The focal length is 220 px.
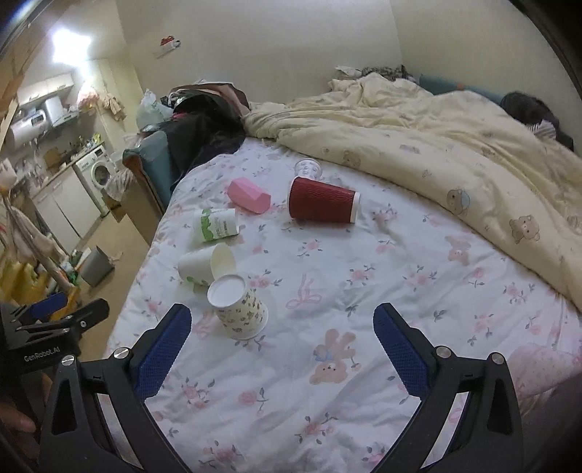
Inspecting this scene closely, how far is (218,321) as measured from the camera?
1.040 ft

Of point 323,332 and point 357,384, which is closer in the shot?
point 357,384

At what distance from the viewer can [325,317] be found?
291 millimetres

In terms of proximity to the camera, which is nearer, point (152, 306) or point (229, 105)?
point (152, 306)

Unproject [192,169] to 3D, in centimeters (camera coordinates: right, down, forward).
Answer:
(-32.8, -26.7, 75.2)

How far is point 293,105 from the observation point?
1.206 meters

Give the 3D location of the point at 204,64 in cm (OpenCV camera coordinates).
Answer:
(-58.0, -133.5, 121.5)

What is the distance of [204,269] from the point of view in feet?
1.060

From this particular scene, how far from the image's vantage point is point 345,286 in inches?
12.53

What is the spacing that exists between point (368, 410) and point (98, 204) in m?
3.085

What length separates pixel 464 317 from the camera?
0.710 feet

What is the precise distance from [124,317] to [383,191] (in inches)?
23.13

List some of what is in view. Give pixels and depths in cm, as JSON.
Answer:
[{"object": "cream duvet", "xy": [437, 138], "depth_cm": 47.3}]

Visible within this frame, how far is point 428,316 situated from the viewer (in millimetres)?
244

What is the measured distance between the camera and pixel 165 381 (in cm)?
24.4

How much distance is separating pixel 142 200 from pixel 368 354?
39.48 inches

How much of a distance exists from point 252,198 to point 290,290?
0.784 ft

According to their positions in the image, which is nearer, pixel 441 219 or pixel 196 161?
pixel 441 219
